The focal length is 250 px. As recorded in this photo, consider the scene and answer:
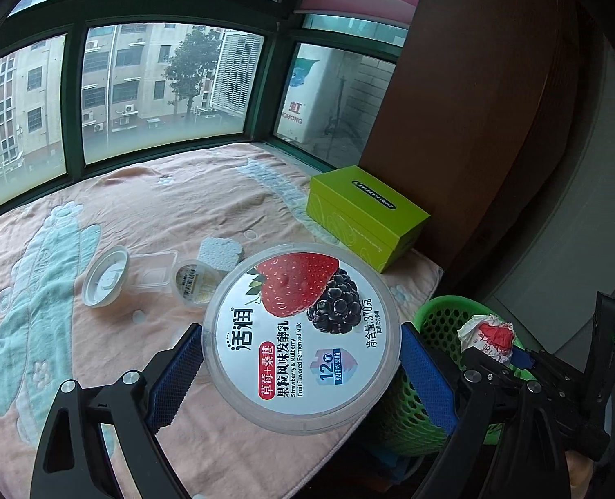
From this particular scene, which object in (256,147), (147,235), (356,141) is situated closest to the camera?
(147,235)

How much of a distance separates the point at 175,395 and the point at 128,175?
1.959 ft

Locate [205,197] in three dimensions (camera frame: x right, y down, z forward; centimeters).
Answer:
(-21.0, -11.0, 48.3)

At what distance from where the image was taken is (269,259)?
0.123 m

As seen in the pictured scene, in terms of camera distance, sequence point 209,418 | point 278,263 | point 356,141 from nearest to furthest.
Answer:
point 278,263 → point 209,418 → point 356,141

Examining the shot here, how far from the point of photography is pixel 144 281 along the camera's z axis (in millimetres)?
292

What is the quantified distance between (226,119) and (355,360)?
86.0 centimetres

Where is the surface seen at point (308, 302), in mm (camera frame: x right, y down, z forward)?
(1, 23, 110)

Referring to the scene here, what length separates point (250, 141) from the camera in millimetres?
826

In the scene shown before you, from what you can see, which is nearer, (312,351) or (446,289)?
(312,351)

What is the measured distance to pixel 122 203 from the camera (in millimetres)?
400

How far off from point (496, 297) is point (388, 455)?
574 mm

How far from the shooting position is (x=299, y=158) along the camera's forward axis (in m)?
0.784

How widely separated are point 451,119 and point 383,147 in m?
0.166

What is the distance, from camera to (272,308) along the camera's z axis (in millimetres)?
108

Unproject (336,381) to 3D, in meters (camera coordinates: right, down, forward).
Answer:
(0.012, 0.053, 0.092)

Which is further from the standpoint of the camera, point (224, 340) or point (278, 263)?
point (278, 263)

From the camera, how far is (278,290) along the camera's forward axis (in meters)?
0.113

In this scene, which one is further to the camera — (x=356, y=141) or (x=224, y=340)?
(x=356, y=141)

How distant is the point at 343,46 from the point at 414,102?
33.9 cm

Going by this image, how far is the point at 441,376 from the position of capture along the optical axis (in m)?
0.070

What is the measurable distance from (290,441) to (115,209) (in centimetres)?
48.6

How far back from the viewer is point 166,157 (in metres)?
0.583
